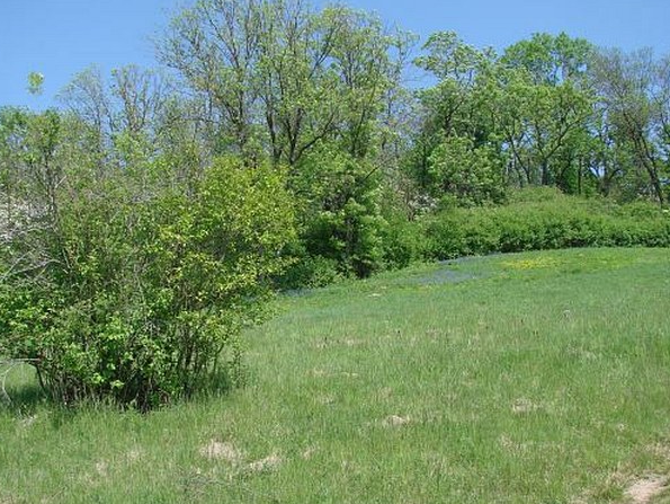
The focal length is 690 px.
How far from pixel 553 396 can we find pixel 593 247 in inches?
1492

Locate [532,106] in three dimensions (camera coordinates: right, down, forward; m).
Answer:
(17.36, -12.81, 61.33)

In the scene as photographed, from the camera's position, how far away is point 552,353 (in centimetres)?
1136

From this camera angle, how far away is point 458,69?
185ft

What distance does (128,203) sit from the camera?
933 centimetres

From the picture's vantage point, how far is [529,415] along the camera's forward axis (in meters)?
8.26

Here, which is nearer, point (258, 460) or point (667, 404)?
point (258, 460)

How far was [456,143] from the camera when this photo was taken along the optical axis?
5425 cm

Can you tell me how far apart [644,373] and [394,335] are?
5.58m

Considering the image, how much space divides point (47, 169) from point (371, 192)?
2660 cm

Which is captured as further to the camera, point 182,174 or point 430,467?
point 182,174

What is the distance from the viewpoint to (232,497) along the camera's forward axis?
6.09m

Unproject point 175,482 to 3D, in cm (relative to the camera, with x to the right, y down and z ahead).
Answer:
(-149, 214, 646)

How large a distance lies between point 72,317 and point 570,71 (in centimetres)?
7073

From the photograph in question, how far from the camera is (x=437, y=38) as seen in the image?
5584cm

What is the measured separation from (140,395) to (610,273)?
74.5 feet

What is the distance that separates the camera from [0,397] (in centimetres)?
1001

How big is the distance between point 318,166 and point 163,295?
81.9ft

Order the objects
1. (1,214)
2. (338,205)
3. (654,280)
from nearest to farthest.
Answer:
(1,214) → (654,280) → (338,205)

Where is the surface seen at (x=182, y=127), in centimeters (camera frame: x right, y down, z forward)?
(-747, -609, 3394)

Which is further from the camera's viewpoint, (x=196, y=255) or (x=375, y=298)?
(x=375, y=298)

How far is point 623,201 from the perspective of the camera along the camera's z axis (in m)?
65.7

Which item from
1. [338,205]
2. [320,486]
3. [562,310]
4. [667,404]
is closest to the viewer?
[320,486]
